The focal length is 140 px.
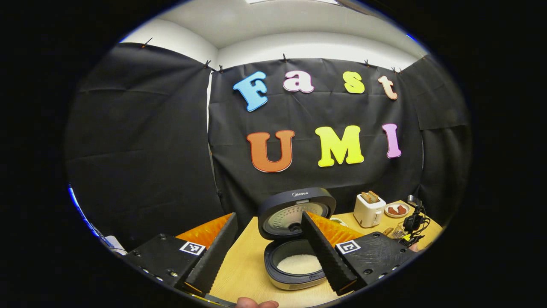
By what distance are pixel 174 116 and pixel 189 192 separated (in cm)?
53.0

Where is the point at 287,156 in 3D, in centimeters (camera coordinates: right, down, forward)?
(9.6, 0.6, 85.9)

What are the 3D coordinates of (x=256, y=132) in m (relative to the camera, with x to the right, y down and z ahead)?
(-0.107, -0.171, 0.891)

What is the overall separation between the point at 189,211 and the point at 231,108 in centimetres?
84.1

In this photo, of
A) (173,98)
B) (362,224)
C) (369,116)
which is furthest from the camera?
(369,116)

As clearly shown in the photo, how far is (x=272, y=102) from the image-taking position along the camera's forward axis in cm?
86.9

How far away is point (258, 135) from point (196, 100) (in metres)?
0.536

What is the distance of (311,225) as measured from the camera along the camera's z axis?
11.3cm

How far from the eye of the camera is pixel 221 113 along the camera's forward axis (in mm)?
901

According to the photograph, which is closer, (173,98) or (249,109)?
(173,98)

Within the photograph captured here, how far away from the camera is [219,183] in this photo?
2.998 ft

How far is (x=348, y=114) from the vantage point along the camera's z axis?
31.89 inches

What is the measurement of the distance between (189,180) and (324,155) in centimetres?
86.9

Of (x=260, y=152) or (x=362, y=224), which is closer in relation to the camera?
(x=362, y=224)

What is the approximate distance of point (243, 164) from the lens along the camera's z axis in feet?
2.917

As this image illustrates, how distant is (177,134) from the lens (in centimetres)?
65.8

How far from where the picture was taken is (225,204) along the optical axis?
0.931 metres

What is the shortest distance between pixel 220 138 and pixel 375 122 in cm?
115.1

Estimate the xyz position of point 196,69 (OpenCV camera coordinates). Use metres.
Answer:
(-0.578, -0.750, 0.716)

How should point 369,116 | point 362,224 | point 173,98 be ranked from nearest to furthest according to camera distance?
point 362,224 < point 173,98 < point 369,116

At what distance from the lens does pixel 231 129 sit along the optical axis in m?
0.902

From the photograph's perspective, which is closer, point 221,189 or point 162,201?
point 162,201

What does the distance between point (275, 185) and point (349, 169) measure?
0.514 m
